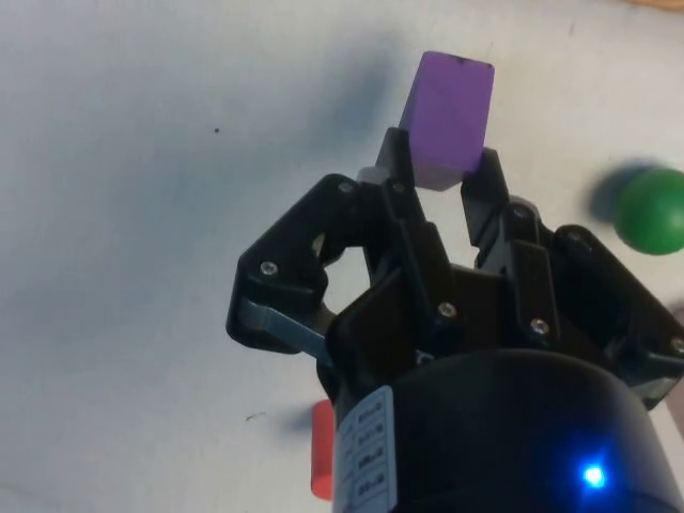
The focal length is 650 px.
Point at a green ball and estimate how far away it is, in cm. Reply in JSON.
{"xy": [649, 205], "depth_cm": 31.1}
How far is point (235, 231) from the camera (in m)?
0.343
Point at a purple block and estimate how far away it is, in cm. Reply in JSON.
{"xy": [445, 114], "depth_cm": 21.8}
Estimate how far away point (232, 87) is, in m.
0.290
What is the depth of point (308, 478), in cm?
50.3
